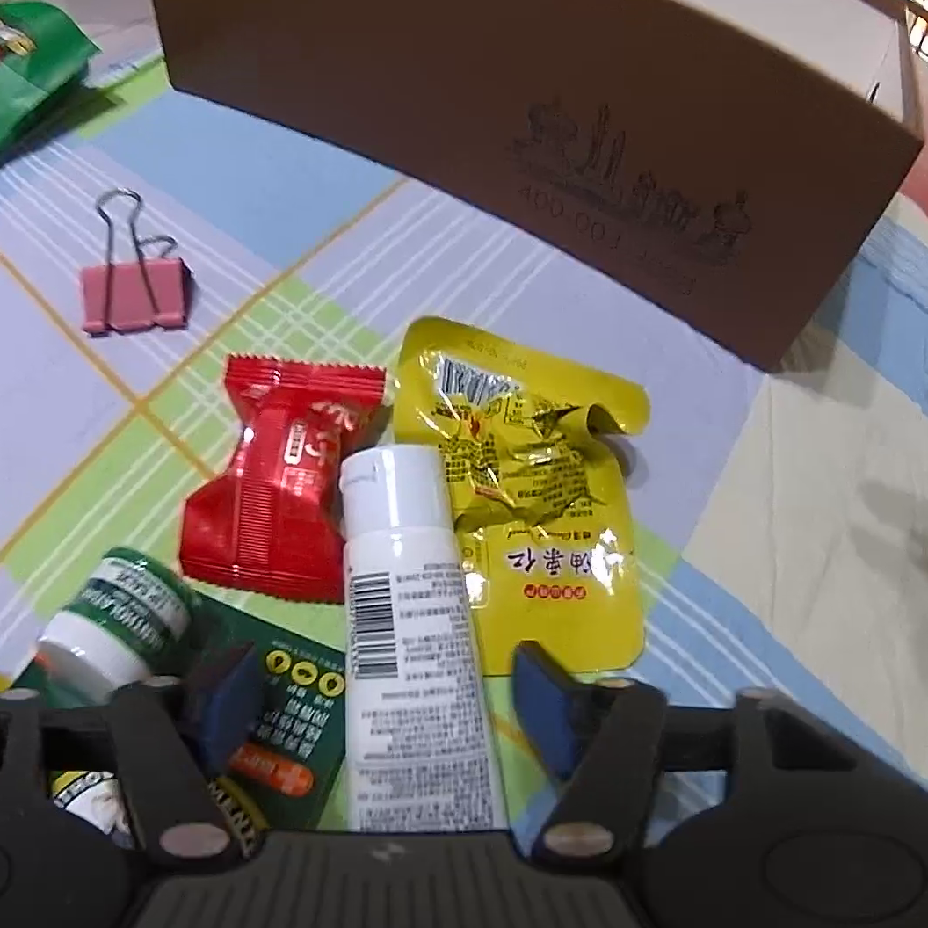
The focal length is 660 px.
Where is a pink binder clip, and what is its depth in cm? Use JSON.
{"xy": [123, 297], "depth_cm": 22.1}
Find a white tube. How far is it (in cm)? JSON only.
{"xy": [421, 764], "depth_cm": 14.7}
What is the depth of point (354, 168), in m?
0.266
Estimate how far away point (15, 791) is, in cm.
6.1
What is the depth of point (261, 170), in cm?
26.7
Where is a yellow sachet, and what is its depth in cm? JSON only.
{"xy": [542, 518], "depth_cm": 18.6}
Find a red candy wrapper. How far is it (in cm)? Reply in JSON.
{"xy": [259, 531], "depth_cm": 17.5}
